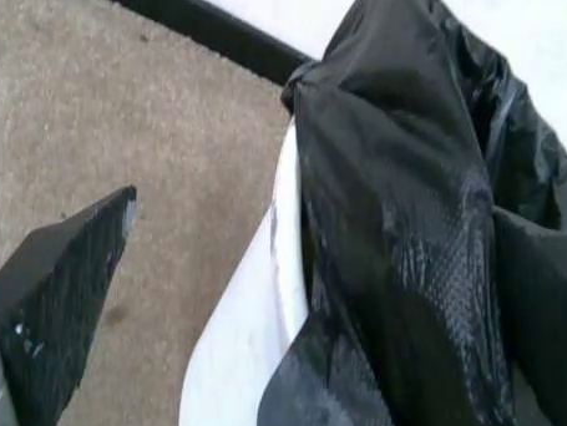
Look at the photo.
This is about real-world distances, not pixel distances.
Between the spot at (66,89) and the spot at (511,29), the distance is 21.9 inches.
The distance from the camera to the spot at (136,252) comes out to 16.2 inches.
Looking through the camera, the spot at (0,214) is about 14.3 inches away.
Between the spot at (511,29) and the spot at (324,138), the one that comes first in depth is the spot at (324,138).
Between the spot at (66,89) and the spot at (551,253), the one that lies farther from the camera is the spot at (66,89).
